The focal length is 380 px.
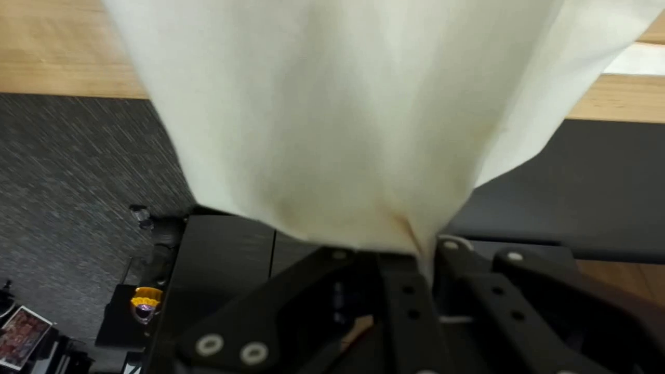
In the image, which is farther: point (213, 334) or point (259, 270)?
point (259, 270)

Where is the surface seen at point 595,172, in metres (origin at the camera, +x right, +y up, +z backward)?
(1.264, 0.073, -1.835)

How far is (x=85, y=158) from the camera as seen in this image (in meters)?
2.053

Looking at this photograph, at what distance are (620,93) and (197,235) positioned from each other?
7.486ft

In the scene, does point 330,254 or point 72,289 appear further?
point 72,289

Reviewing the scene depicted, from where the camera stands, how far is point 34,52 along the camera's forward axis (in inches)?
11.03

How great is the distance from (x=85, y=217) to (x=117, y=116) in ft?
3.799

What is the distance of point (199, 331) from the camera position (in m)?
0.087

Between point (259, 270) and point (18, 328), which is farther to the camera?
point (18, 328)

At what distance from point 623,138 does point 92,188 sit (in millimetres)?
2762

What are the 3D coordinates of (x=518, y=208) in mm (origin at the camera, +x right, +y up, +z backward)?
(1041, -120, -2138)

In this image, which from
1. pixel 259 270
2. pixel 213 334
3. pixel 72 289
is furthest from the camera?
pixel 72 289

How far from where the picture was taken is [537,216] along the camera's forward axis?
7.182 ft

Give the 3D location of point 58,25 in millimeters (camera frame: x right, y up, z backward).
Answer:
(-188, 111, -262)

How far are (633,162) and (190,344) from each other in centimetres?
219.8

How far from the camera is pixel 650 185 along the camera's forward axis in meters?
1.897

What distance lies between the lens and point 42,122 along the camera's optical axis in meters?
1.838

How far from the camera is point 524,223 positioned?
2.263 meters

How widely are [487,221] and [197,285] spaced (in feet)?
5.601

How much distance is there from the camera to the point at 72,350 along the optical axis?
5.449 metres

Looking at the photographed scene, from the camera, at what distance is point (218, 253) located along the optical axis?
2220 mm

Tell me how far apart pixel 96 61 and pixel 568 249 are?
281.3 centimetres

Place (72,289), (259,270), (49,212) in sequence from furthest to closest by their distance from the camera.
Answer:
(72,289) → (49,212) → (259,270)
